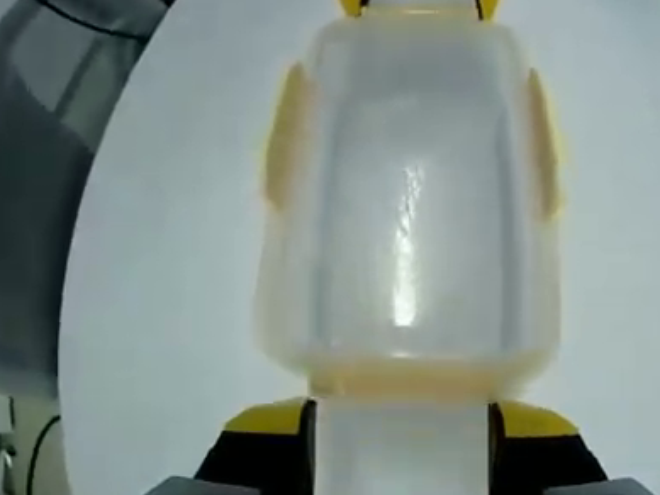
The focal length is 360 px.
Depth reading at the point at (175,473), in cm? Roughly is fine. 19 centimetres
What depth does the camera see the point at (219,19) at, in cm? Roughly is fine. 30 centimetres
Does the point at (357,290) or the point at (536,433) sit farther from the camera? the point at (357,290)
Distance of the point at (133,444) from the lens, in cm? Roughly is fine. 20 centimetres
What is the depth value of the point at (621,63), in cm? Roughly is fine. 20 centimetres
